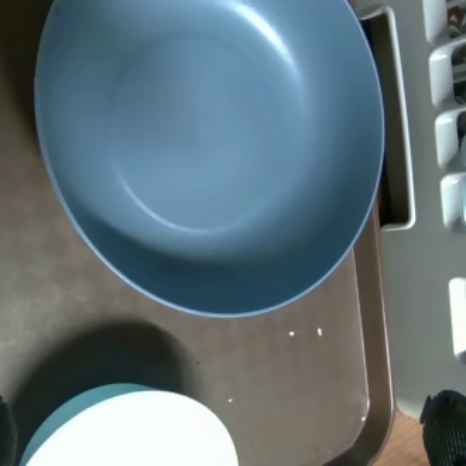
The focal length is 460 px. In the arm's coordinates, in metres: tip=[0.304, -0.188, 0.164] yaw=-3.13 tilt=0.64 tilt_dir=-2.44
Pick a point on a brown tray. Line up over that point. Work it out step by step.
Brown tray: pixel (16, 322)
Where the gripper would land: (53, 298)
Offset right in the picture: about -0.018 m
Offset up in the picture: about -0.012 m
Picture right, in the arm's axes = (cos(yaw), sin(yaw)) = (cos(-3.13), sin(-3.13)) = (-1.000, -0.012)
Picture up, in the arm's axes = (-sin(yaw), cos(yaw)) = (0.012, -1.000)
Move = offset right * picture right + offset up * picture up = -0.018 * (-1.000, -0.012) + (-0.012) * (0.012, -1.000) = (0.018, 0.012) m
New position = tip + move = (0.304, -0.188) + (0.018, 0.012) = (0.322, -0.176) m
Distance to move = sqrt(0.018^2 + 0.012^2) = 0.022 m
Lined up before the move (within 0.02 m)? 0.022 >= 0.02, so no
